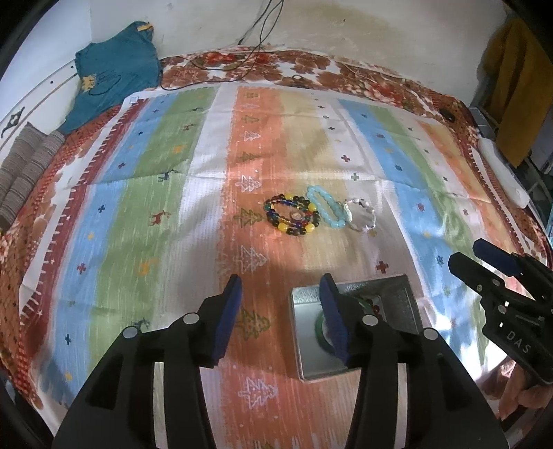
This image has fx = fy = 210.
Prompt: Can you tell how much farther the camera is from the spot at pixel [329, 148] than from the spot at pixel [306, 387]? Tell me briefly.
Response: Something like 8.8 in.

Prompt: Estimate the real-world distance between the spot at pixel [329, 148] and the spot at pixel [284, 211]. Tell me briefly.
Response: Straight line: 7.5 in.

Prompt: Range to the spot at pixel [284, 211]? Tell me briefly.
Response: I'd estimate 12.6 in.

